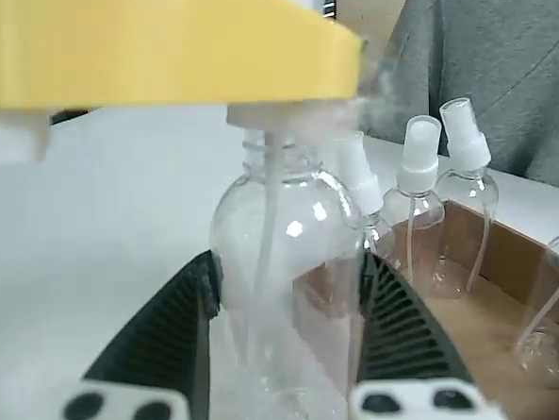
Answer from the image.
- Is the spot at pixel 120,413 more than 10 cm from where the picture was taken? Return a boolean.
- false
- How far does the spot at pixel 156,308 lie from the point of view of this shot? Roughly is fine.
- About 10 cm.
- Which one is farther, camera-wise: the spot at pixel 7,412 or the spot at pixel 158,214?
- The spot at pixel 158,214 lies farther out.
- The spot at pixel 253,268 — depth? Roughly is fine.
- 12 cm.
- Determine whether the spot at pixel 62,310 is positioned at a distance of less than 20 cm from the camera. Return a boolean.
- false
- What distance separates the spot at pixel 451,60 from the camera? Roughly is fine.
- Somewhere near 46 cm.
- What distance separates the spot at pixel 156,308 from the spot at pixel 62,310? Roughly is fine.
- About 28 cm, straight-line.
